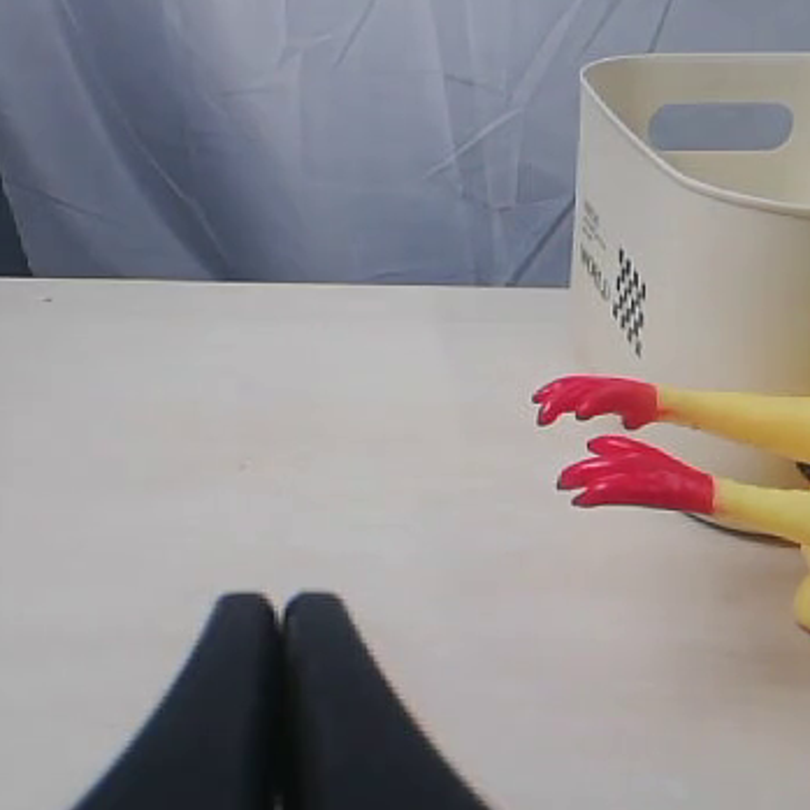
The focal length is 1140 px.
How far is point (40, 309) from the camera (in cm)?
66.9
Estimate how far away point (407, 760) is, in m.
0.084
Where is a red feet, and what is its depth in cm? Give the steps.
Position in the image: (627, 472)
Endpoints: (566, 469), (711, 478)
Size in the image = √((711 - 566)² + (478 - 469)²) = 145 px
True size ≈ 4.3 cm
Distance = focal length × true size / size in the image = 1140 × 4.3 / 145 = 33.8 cm
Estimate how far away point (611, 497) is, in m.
0.357
